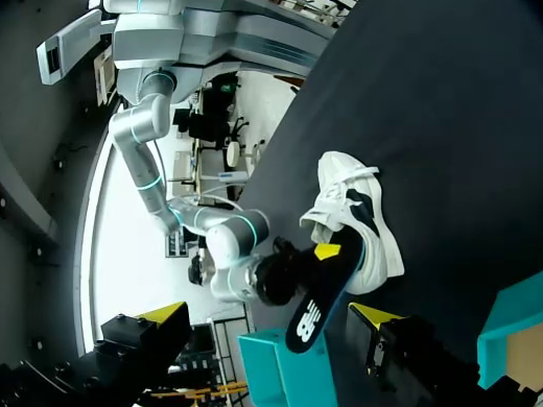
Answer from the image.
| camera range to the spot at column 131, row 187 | 10.8 feet |
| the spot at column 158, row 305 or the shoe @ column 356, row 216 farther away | The spot at column 158, row 305 |
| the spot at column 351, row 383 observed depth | 1.2 feet |
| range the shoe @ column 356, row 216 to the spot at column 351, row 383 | 1.3 feet |
